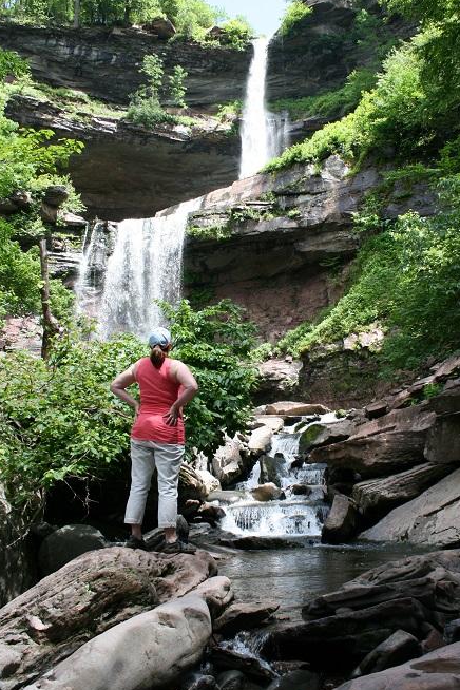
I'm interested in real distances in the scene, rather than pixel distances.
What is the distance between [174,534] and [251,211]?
65.8ft

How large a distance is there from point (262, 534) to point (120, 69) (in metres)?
31.4

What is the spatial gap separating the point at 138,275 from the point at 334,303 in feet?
28.0

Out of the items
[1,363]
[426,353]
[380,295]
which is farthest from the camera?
[380,295]

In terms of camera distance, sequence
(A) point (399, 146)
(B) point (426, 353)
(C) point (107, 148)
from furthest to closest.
1. (C) point (107, 148)
2. (A) point (399, 146)
3. (B) point (426, 353)

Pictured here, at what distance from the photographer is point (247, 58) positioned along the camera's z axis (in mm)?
34969

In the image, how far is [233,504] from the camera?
11307 millimetres

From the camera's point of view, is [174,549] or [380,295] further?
[380,295]

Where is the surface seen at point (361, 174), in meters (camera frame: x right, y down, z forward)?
(5.20, -6.75, 23.41)

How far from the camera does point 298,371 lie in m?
21.1

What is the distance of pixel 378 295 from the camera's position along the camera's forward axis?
63.8 ft

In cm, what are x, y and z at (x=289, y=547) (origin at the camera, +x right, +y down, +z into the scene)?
(88, 296, 885)

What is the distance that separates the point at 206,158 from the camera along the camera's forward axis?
104ft

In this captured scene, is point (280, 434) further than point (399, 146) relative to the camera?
No

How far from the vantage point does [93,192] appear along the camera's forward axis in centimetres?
3249

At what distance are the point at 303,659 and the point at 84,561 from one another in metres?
1.68

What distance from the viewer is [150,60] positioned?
109 ft

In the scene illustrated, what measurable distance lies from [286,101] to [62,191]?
48.1 ft

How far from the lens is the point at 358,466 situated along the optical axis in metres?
10.6

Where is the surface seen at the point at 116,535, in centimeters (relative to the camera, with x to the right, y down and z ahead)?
(-154, 259, 827)

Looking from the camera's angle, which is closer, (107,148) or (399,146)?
(399,146)

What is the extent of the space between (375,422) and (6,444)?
7.18 meters

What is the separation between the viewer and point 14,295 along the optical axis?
1525 cm
